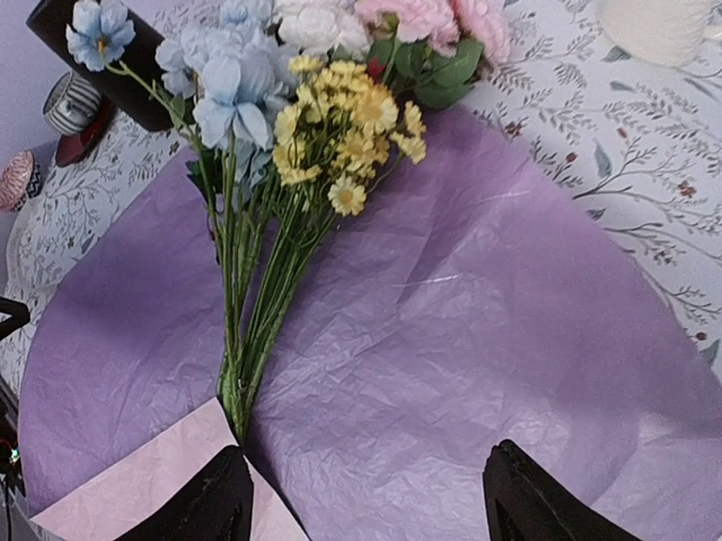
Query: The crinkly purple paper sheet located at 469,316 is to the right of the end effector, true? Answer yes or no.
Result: Yes.
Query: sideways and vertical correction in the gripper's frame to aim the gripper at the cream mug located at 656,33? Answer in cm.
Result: Right 23.0 cm and up 16.9 cm.
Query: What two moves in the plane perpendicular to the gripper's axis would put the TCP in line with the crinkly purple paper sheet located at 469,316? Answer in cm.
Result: Right 6.5 cm and down 3.7 cm.
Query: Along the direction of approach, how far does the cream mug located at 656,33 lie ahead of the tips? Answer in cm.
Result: 19.7 cm.
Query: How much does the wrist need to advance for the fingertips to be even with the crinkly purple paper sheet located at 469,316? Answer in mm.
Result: 132 mm.
